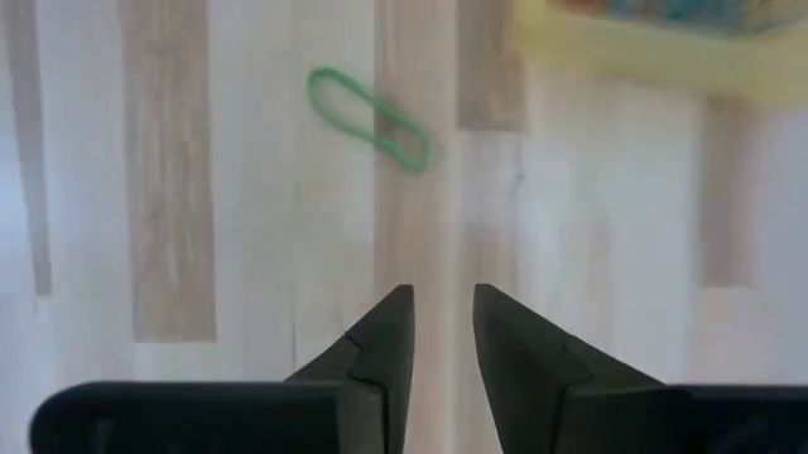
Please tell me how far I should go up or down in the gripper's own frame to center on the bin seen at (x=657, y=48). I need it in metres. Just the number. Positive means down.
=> -0.070
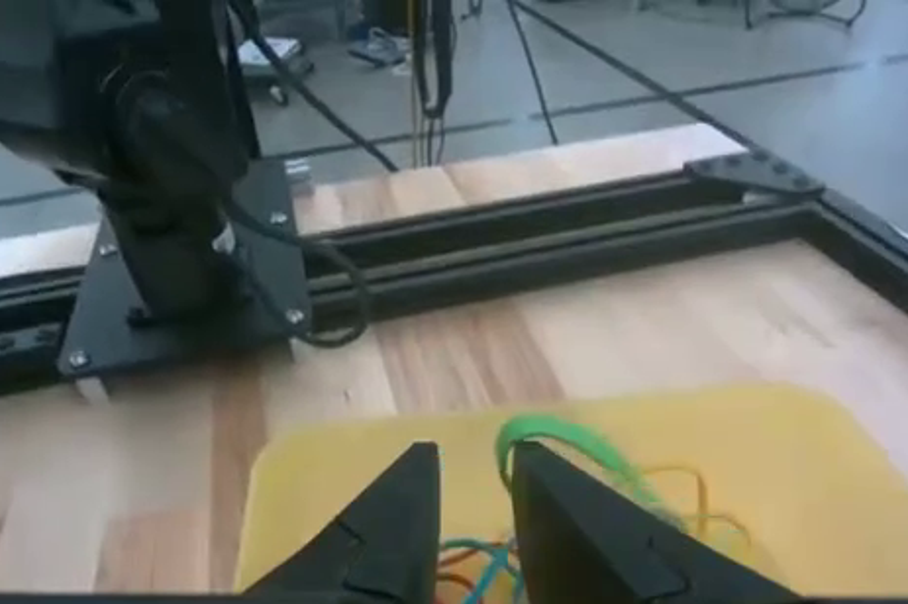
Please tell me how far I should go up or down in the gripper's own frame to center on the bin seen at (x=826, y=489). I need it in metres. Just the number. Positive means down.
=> 0.059
